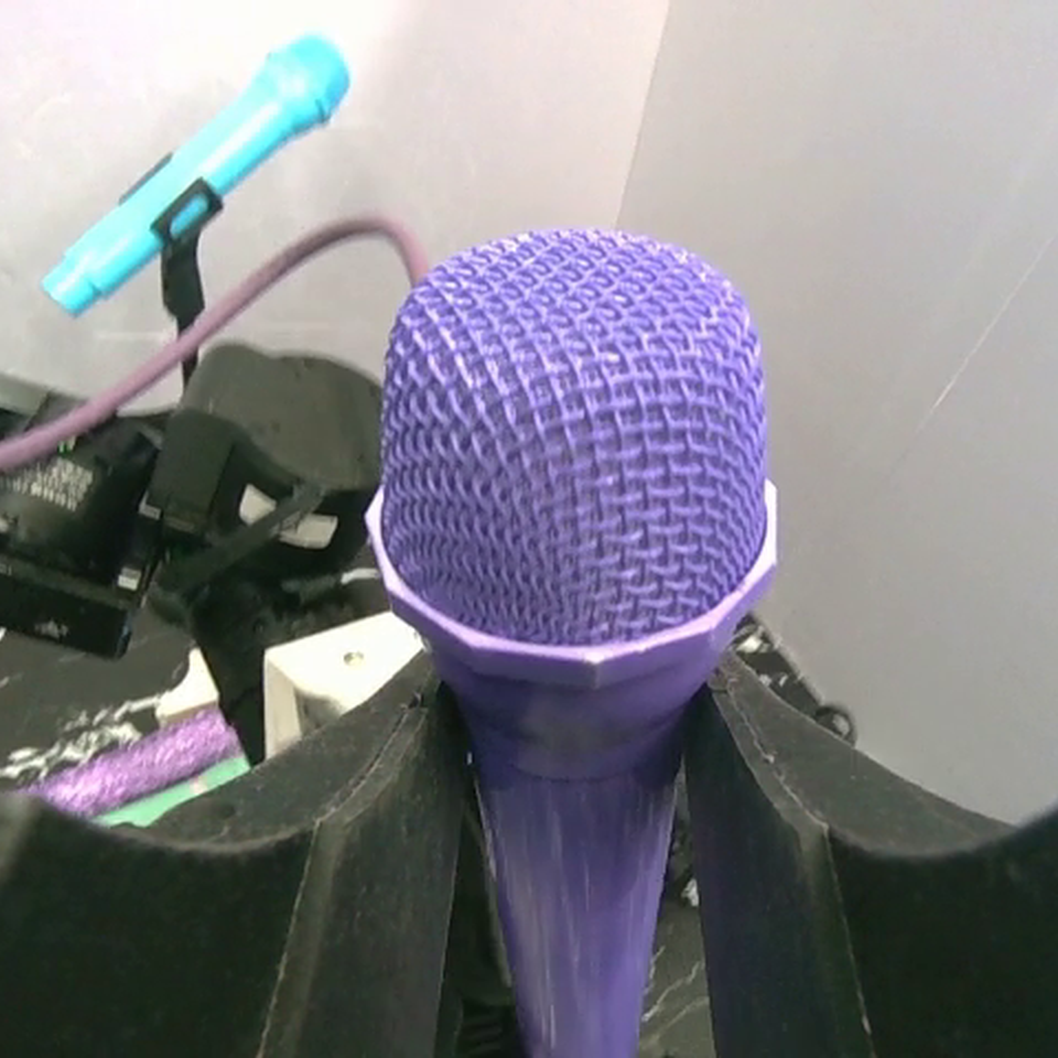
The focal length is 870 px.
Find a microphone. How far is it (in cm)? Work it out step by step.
Location: (300, 87)
Edges: (67, 310), (336, 51)
Span in pixels = sqrt((336 - 67)^2 + (310 - 51)^2) = 373 px
True span: about 23.2 cm
Depth = focal length * true span / span in pixels = 870 * 23.2 / 373 = 54.1 cm
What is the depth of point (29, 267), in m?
0.658
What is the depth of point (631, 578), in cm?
8.7
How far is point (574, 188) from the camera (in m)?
0.850
